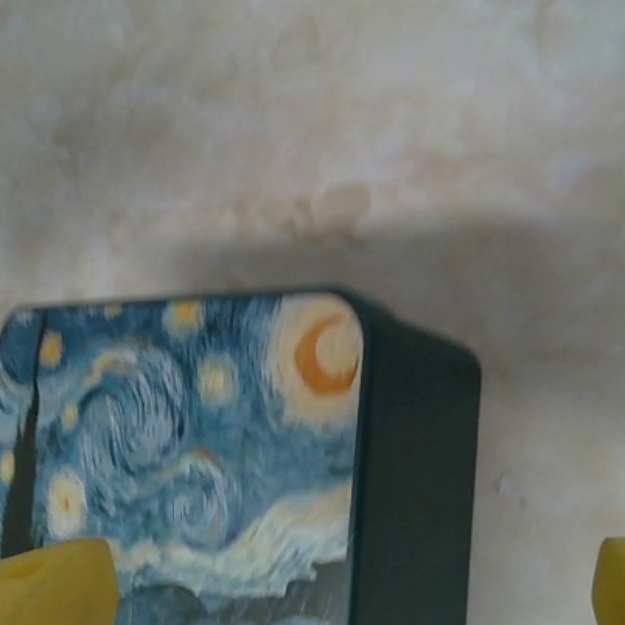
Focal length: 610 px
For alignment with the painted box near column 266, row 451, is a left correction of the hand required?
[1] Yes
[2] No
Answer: 1
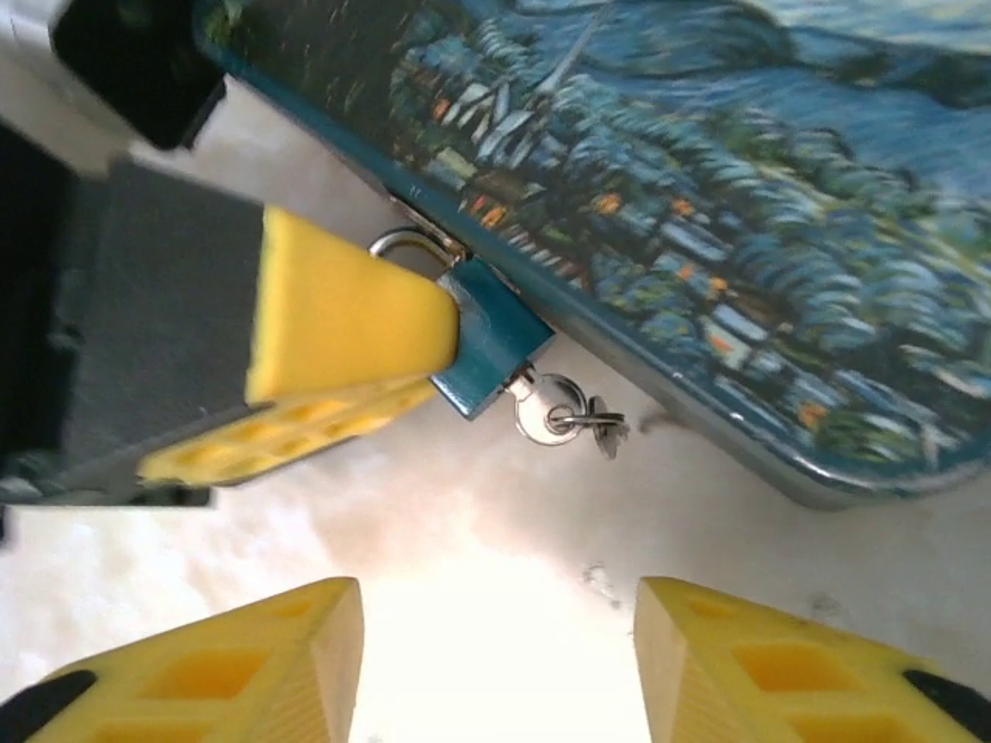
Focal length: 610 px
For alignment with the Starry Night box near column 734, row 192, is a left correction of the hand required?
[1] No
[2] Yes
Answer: 1
